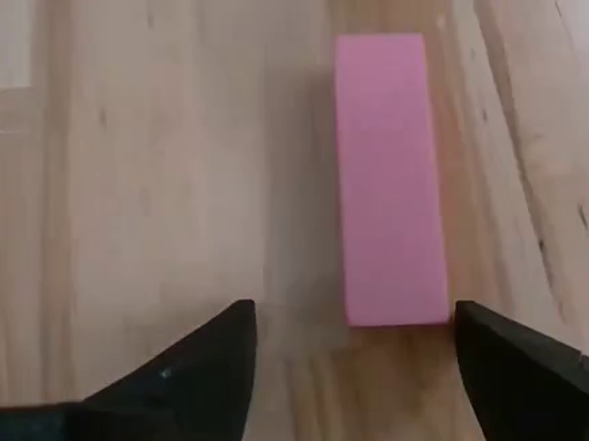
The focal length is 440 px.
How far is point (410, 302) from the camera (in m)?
0.10
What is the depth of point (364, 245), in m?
0.10
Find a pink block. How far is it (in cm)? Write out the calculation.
Pixel: (387, 160)
Endpoints: (384, 35), (397, 324)
Size in pixels = sqrt((397 - 384)^2 + (324 - 35)^2) = 289 px
Actual size ≈ 7.1 cm
Distance from the camera = focal length * actual size / size in pixels = 440 * 7.1 / 289 = 10.8 cm
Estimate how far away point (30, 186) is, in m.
0.12
